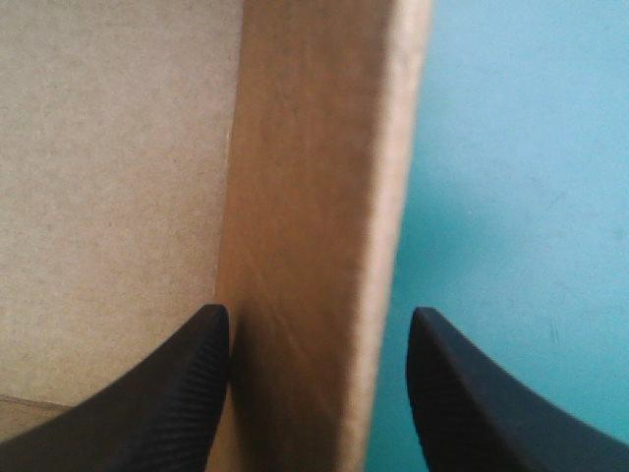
Is the surface at (200,80) out past 300 millimetres from the camera? Write 1 for yes and 0 for no.
0

Of the surface at (479,380) and the surface at (394,401), which sits deeper in the scene?
I think the surface at (394,401).

What distance separates the surface at (394,401) from the surface at (200,80)?
Best guess: 126 millimetres.

Where along the depth axis is the surface at (80,68), counting from the camera?
Its depth is about 153 millimetres.

At what distance from the camera does the surface at (153,60) appear?
About 150 millimetres from the camera.

Give me the depth of the surface at (628,180).
That's 147 millimetres.

What's the distance from my viewpoint to the surface at (105,225)?
Maybe 163 millimetres.

